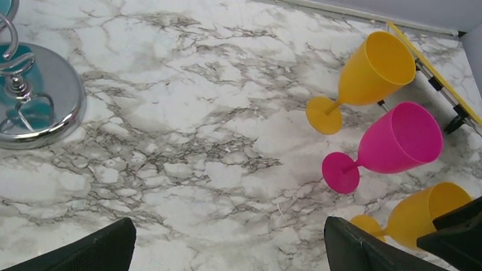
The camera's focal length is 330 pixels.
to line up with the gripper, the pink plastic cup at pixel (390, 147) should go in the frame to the left.
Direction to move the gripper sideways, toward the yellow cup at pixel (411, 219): right.
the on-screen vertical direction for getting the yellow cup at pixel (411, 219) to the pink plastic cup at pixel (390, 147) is up
